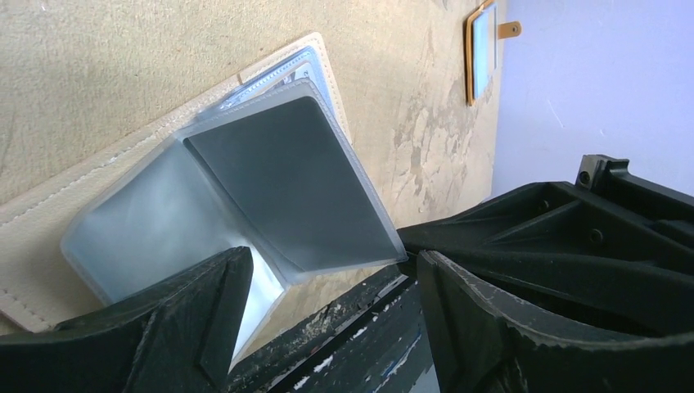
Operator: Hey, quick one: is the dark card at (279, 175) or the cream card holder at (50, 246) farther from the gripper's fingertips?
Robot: the cream card holder
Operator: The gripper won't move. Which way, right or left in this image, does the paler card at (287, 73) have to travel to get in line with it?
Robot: right
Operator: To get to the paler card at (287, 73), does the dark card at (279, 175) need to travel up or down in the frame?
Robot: up
